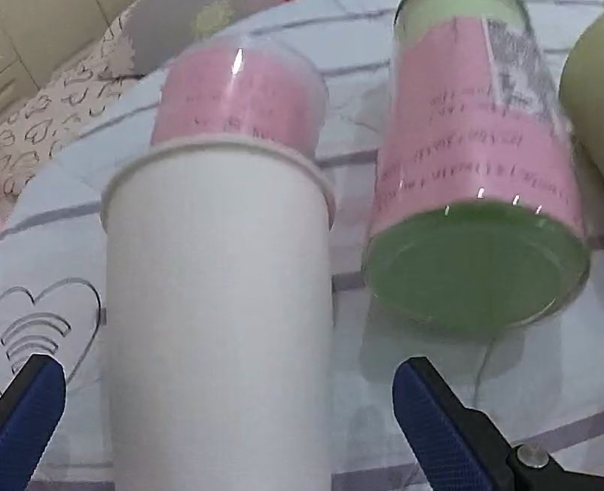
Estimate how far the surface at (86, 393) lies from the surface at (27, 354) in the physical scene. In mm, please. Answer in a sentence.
The Euclidean distance from the surface at (27, 354) to the surface at (86, 393) measures 36 millimetres.
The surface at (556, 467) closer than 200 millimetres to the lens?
yes
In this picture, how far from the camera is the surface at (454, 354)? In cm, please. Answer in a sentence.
The distance between the lens and the surface at (454, 354) is 13.9 centimetres.
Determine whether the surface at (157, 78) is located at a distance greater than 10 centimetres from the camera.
yes
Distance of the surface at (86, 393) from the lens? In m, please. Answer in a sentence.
The camera is separated from the surface at (86, 393) by 0.146 metres.
